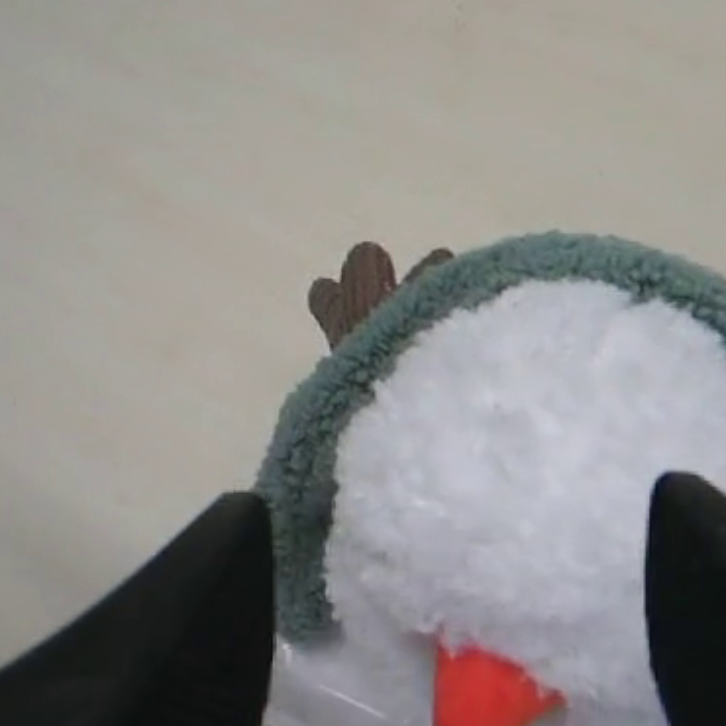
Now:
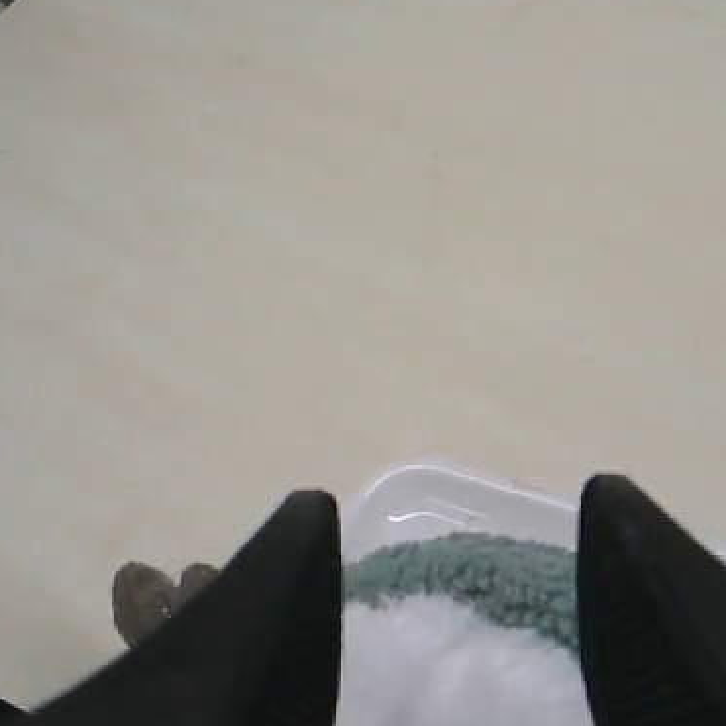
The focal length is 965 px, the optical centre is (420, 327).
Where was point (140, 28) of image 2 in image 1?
out of view
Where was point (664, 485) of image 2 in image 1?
hidden
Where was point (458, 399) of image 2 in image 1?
[484, 232]
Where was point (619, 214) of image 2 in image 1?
[633, 70]
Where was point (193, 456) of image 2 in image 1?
[238, 281]
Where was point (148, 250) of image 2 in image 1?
[181, 97]
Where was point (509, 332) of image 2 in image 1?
[531, 174]
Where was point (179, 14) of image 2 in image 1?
out of view
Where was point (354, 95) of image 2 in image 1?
out of view
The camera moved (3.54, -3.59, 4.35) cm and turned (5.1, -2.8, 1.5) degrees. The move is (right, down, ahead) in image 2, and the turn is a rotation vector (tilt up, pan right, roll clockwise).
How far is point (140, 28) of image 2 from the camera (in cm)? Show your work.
Match in image 1: out of view, so can't triangulate
Depth ≈ 64.8 cm
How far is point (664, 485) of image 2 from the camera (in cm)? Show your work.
Match in image 1: hidden, so can't triangulate
Depth ≈ 36.1 cm
